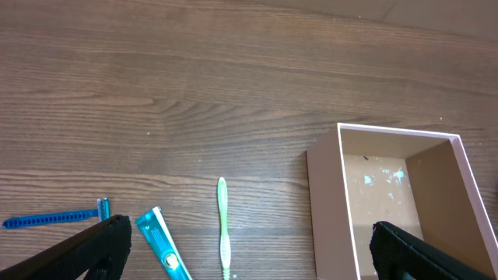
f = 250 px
Input: Would cropping away the left half of this picture keep the blue razor at (73, 216) in view?
Output: no
Input: A vertical partition drawn in the image halfway between the blue razor at (73, 216) and the toothbrush at (226, 252) splits the picture in two. Which part holds the blue razor at (73, 216): right or left?
Output: left
